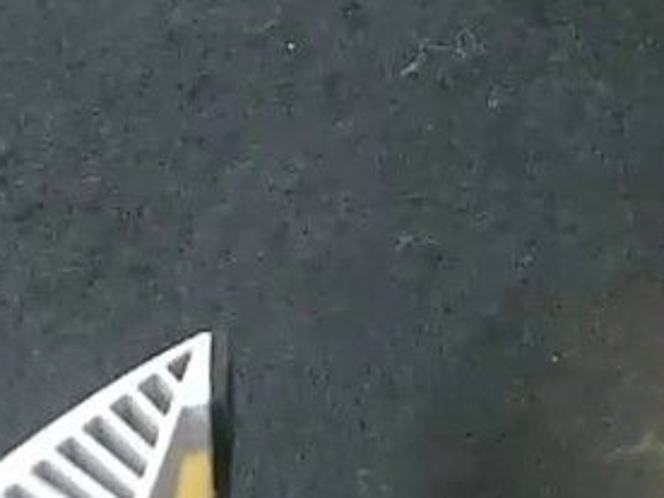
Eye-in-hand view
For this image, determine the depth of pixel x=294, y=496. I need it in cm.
18.5 cm.
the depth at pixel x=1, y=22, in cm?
20.6 cm.
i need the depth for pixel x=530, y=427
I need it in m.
0.190 m.
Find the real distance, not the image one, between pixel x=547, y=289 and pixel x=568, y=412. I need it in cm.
2.1 cm.
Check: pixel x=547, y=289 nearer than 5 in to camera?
No.
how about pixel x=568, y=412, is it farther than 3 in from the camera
Yes.
